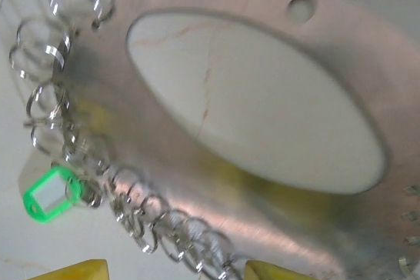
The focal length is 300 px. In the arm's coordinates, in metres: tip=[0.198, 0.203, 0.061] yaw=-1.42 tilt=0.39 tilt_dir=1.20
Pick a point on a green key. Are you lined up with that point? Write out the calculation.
Green key: pixel (49, 197)
Where the gripper would land: (212, 211)
Offset right in the picture ≈ -0.093 m
Offset up in the picture ≈ -0.006 m (as if seen from straight overhead; perspective puts the point's pixel above the landing spot)
Picture right, in the arm's axes = (cos(yaw), sin(yaw)) = (cos(-1.42), sin(-1.42)) = (0.150, -0.989)
Picture up, in the arm's axes = (-sin(yaw), cos(yaw)) = (0.989, 0.150)
Move = offset right × picture right + offset up × picture up = -0.093 × (0.150, -0.989) + (-0.006) × (0.989, 0.150) = (-0.020, 0.091) m
Target = tip + move = (0.198, 0.203) + (-0.020, 0.091) = (0.178, 0.294) m
Length of the move = √((-0.020)² + 0.091²) = 0.093 m
Lined up (within 0.02 m)? 0.093 ≥ 0.02, so no
